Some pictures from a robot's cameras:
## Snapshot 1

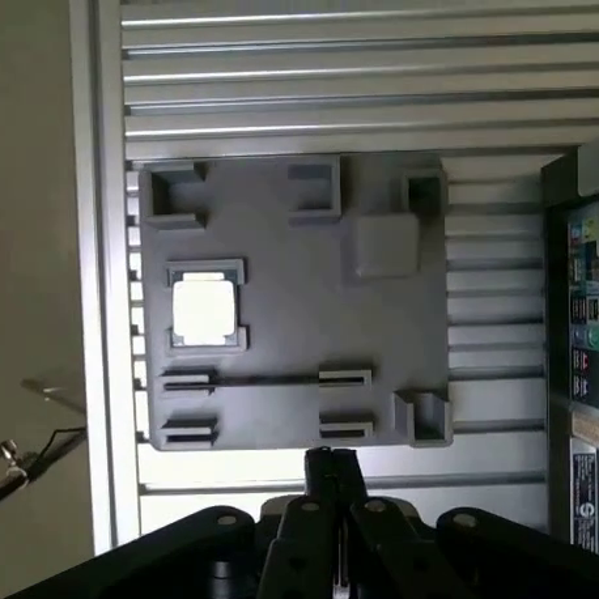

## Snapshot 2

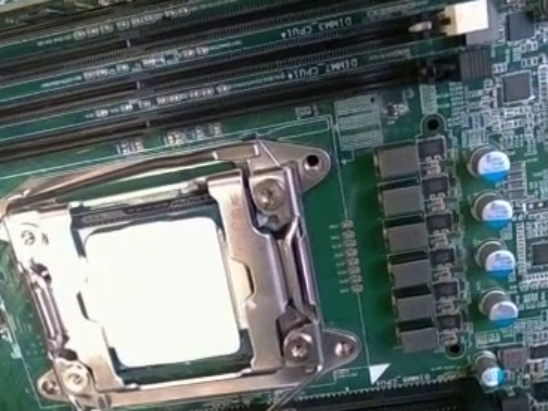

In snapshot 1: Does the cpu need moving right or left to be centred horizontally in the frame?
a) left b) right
b
